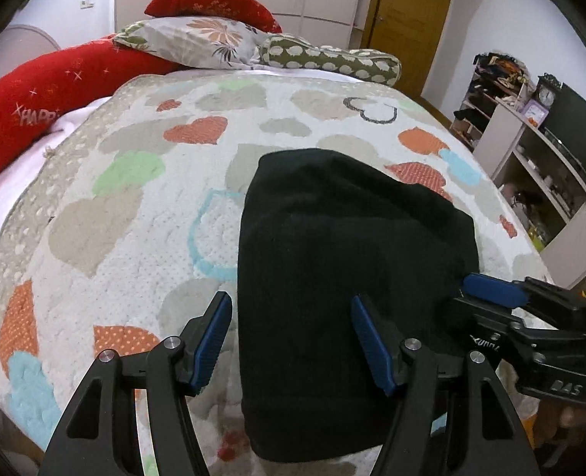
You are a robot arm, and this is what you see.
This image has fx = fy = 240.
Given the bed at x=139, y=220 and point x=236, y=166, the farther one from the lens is point x=236, y=166.
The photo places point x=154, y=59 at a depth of 0.425 m.
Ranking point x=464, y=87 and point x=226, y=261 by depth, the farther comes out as point x=464, y=87.
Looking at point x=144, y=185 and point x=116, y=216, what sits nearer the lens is point x=116, y=216.
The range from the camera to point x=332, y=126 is 0.323 m.
